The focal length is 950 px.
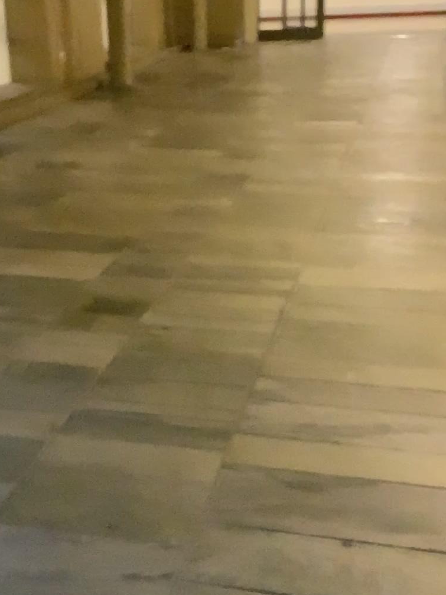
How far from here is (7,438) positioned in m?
2.44

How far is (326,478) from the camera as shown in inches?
88.7

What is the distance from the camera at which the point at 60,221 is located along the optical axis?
421 cm

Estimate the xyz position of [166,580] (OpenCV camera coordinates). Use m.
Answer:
(-0.11, 0.55, 1.89)

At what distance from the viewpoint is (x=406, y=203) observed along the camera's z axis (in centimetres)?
449

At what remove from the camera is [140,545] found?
200 centimetres

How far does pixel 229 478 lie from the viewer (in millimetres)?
2253

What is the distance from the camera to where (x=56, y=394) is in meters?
2.67

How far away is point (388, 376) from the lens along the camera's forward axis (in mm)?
2772

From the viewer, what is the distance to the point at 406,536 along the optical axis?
204cm

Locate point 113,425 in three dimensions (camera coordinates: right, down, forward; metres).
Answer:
(-0.29, 0.33, 2.50)

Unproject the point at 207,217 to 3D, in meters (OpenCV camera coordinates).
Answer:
(-0.07, -0.36, 4.25)
